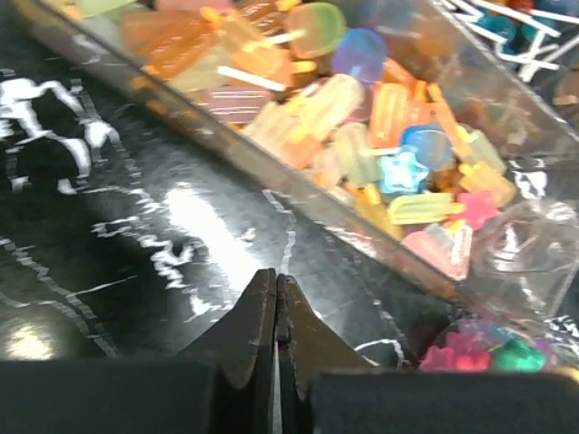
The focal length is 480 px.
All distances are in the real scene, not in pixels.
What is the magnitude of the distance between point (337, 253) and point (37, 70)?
146mm

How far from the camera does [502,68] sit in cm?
19.9

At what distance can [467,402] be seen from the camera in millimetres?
32

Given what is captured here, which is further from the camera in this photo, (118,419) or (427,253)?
(427,253)

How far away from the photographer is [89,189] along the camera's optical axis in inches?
7.32

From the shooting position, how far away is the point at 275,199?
21.5 cm

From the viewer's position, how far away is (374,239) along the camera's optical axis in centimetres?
20.2

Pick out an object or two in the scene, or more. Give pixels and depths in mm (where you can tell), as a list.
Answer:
- candies (357,124): 203 mm
- clear tray (529,260)

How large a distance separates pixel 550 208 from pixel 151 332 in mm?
181

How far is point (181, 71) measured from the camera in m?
0.180

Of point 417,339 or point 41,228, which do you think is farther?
point 417,339

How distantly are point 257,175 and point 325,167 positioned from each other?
0.028 metres

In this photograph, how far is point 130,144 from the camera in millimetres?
191

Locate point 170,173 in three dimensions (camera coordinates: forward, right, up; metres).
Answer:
(0.197, -0.049, 0.018)

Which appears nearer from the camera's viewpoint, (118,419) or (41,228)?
(118,419)

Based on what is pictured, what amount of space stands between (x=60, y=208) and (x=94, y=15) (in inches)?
2.84

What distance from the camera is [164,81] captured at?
171 millimetres

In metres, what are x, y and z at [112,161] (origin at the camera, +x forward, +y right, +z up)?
(0.189, -0.070, 0.022)
